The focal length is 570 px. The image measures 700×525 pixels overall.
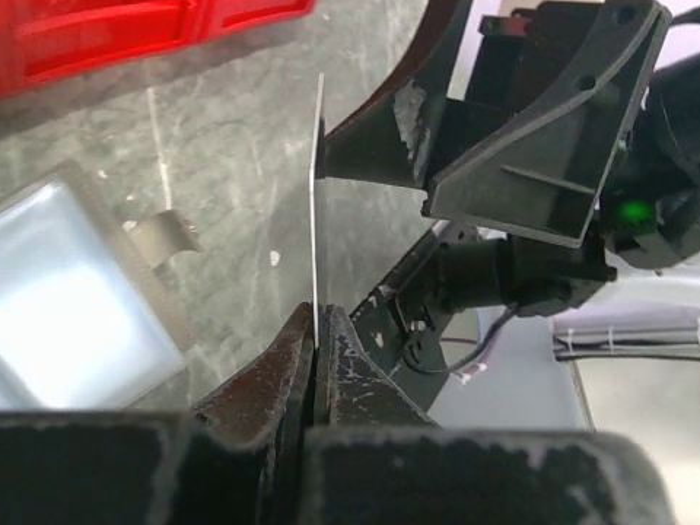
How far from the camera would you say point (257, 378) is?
100mm

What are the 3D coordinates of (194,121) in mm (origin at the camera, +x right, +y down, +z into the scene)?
(-92, -83, 334)

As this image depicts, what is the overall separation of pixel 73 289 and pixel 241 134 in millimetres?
165

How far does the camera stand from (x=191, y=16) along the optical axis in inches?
11.09

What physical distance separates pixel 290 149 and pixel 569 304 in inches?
9.98

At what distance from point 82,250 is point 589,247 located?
14.37 inches

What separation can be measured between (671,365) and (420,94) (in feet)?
2.921

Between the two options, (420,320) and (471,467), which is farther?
(420,320)

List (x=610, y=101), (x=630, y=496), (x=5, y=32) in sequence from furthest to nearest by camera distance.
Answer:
(x=610, y=101)
(x=5, y=32)
(x=630, y=496)

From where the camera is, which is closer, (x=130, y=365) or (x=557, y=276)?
(x=130, y=365)

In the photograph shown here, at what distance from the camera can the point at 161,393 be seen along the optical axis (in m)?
0.293

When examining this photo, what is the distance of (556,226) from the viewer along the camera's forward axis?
0.243m

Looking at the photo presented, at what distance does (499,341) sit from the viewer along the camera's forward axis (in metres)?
0.671

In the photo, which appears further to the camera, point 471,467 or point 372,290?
point 372,290

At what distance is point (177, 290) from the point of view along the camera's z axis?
1.017 ft

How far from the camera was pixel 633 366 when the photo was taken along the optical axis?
981 mm

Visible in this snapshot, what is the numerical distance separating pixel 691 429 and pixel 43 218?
1.048m

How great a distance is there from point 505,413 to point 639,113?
17.22 inches

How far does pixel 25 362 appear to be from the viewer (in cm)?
23.0

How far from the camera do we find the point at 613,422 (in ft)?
3.272

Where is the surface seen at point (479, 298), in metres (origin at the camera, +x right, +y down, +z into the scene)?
(0.116, 0.032, 0.514)

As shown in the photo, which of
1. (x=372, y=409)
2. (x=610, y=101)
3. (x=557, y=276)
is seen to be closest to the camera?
(x=372, y=409)

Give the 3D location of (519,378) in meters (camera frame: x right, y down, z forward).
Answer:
(0.211, 0.144, 0.713)
